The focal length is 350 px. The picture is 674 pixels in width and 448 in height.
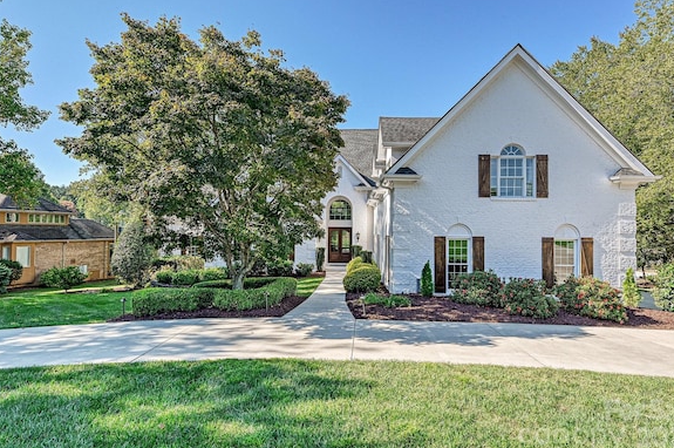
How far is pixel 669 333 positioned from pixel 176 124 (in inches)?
540

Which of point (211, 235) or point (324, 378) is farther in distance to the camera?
point (211, 235)

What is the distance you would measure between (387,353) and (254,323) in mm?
4133

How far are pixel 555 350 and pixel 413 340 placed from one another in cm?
295

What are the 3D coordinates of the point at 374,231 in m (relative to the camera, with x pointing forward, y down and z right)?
(21.23, 0.46, 2.34)

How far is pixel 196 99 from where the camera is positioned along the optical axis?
880 centimetres

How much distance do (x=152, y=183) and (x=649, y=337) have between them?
12843 millimetres

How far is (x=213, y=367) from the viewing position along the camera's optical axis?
239 inches

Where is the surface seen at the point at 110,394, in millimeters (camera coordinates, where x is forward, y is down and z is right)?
(5029, 2394, -3170)

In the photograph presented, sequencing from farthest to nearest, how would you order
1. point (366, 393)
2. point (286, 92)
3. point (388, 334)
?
point (286, 92) → point (388, 334) → point (366, 393)

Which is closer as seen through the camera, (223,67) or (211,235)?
(223,67)

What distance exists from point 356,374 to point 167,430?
280 centimetres

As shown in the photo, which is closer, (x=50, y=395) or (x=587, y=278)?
(x=50, y=395)

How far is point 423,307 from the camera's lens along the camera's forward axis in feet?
36.4

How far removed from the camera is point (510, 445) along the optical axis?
3.67m

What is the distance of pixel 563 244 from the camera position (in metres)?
13.0

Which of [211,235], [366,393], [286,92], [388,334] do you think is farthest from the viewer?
[211,235]

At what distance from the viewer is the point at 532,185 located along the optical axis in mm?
12981

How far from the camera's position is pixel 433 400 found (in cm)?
470

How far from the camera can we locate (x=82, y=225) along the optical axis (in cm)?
2593

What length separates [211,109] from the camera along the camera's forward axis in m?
9.16

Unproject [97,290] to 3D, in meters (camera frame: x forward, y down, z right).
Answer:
(18.75, 3.47, -12.54)

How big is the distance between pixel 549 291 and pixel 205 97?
12477 mm
